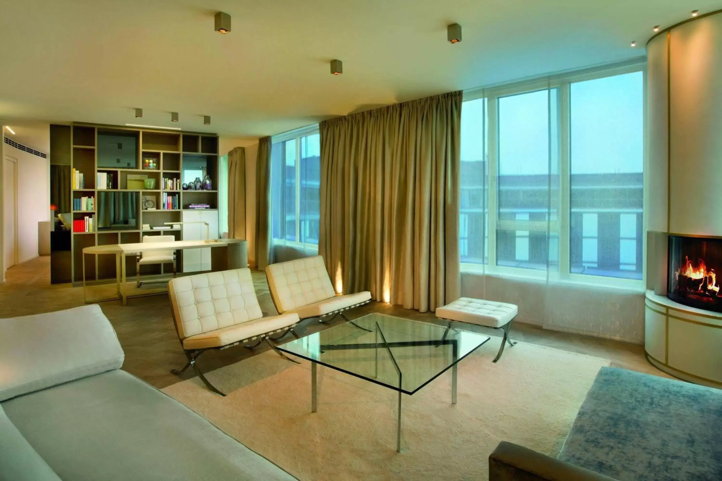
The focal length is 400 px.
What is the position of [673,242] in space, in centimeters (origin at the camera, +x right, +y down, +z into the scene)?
(250, 2, 318)

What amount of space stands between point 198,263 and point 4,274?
3.09 metres

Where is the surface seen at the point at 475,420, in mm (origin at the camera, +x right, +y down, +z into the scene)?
(673, 1058, 2326)

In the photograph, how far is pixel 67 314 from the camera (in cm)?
209

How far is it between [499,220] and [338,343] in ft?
8.41

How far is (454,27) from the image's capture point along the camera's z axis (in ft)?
9.36

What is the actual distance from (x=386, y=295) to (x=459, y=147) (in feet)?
6.83

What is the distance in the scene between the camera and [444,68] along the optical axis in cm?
375

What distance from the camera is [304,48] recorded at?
3.32 m

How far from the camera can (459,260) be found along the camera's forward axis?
15.1 ft

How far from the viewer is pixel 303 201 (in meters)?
7.08

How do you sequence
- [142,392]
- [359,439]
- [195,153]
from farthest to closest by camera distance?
[195,153] → [359,439] → [142,392]

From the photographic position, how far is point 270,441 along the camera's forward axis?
211 cm

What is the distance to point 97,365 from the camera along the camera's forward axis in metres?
1.96

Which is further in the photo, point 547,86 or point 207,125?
point 207,125

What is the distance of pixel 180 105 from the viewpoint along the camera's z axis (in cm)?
525

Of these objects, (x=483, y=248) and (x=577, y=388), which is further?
(x=483, y=248)

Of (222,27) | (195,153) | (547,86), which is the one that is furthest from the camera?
(195,153)

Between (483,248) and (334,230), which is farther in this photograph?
(334,230)

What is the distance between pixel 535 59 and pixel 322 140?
11.0 ft

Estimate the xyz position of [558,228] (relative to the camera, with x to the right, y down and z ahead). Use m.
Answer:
(1.97, -0.12, 3.97)

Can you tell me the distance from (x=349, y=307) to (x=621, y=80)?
330 cm

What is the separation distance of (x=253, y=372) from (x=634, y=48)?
4.07m
